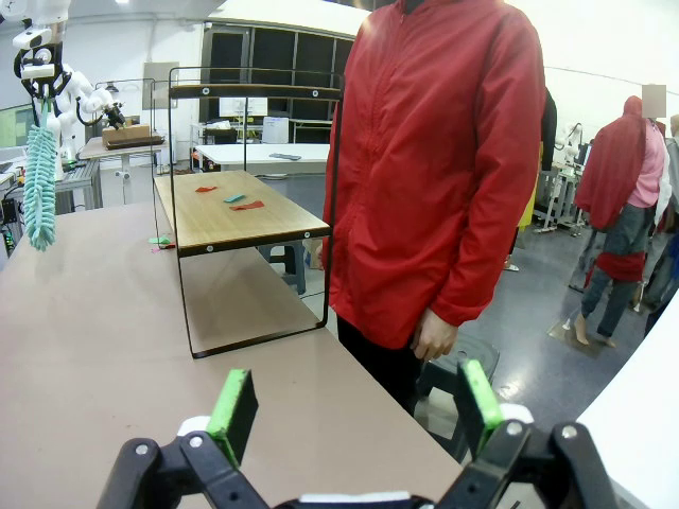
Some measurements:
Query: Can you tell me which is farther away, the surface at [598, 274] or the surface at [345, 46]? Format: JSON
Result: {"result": "surface at [345, 46]"}
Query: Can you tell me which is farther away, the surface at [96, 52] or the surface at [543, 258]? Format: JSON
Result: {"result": "surface at [96, 52]"}
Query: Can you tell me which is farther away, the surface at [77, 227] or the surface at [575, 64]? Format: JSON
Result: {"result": "surface at [575, 64]"}
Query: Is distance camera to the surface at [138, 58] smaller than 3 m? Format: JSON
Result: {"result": false}
